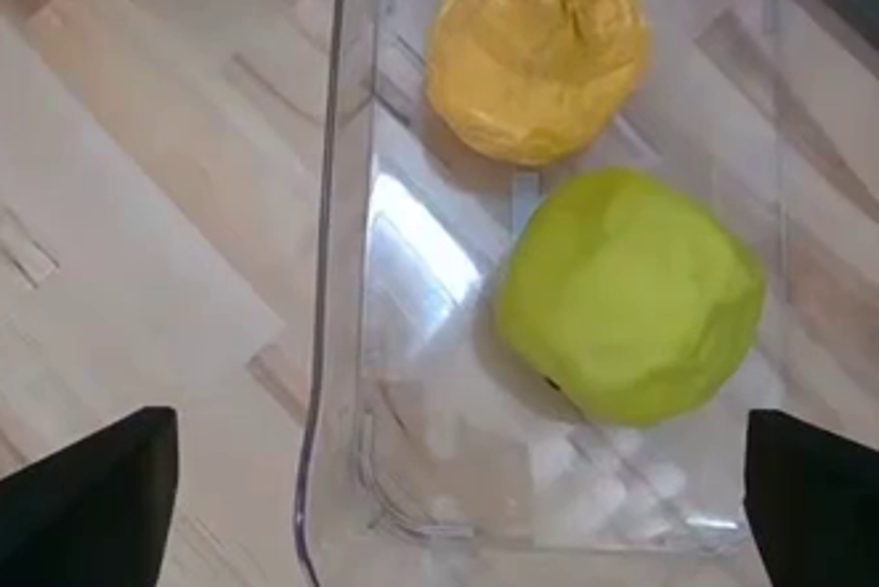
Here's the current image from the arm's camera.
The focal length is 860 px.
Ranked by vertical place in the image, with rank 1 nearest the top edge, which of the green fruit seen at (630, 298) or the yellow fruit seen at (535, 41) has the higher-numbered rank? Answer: the green fruit
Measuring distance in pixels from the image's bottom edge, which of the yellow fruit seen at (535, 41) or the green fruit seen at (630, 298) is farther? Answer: the yellow fruit
